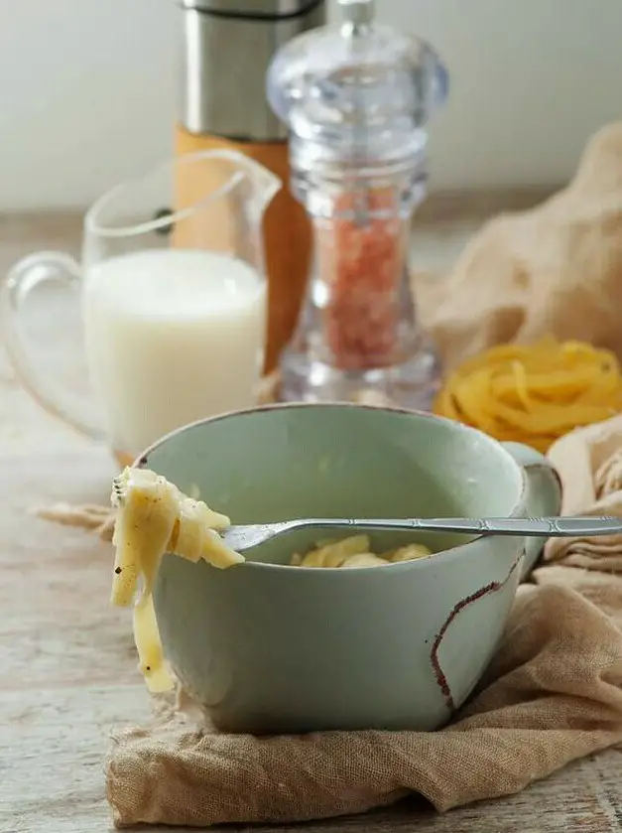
Query: need width of the white milk in glass near 171,340
Result: 8.1 cm
Query: need width of the mint green ceramic mug near 348,613
Result: 13.2 cm
Query: Pick the nearer of the white milk in glass near 171,340 and the mug handle near 537,494.
Result: the mug handle
Query: What is the Euclidean distance between the white milk in glass near 171,340 and the mug handle near 537,494?
Result: 19.2 cm
